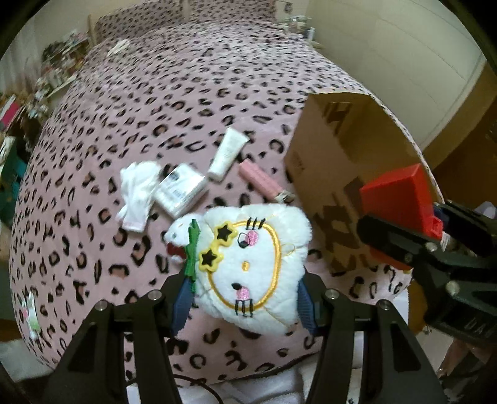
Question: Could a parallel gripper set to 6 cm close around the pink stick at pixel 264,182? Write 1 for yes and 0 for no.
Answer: 1

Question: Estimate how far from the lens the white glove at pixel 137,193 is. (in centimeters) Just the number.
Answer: 27.4

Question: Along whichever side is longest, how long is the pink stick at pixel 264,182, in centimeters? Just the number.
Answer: 10.6

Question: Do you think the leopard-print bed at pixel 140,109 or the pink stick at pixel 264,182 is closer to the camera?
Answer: pink stick

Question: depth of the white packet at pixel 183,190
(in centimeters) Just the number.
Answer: 28.3

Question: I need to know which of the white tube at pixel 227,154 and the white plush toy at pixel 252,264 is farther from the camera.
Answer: white tube

